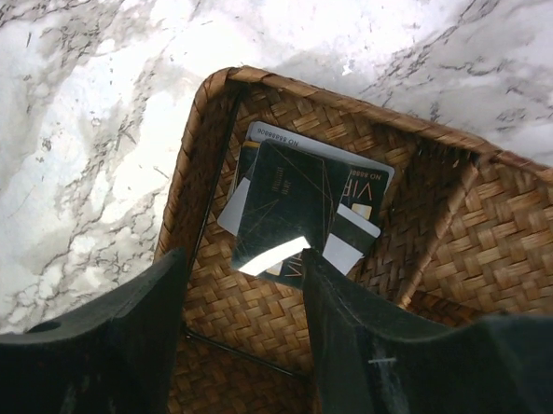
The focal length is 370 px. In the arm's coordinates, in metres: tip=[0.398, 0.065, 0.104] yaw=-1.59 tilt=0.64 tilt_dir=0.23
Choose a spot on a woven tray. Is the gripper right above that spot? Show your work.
Woven tray: pixel (463, 250)
Going straight down, the gripper lands at: (272, 210)
Error right in the image ≈ 0.115 m
Error up in the image ≈ -0.023 m
Image right, in the arm's axes = (cos(yaw), sin(yaw)) = (cos(-1.59), sin(-1.59)) = (-0.019, -1.000)
Image up, in the arm's axes = (-sin(yaw), cos(yaw)) = (1.000, -0.019)
Move = error right × image right + error up × image up = 0.115 × (-0.019, -1.000) + (-0.023) × (1.000, -0.019) = (-0.025, -0.115) m
Goal = tip + move = (0.398, 0.065) + (-0.025, -0.115) = (0.373, -0.050) m
Distance to move = √((-0.025)² + (-0.115)²) = 0.118 m
Lined up (within 0.02 m)? 0.118 ≥ 0.02, so no
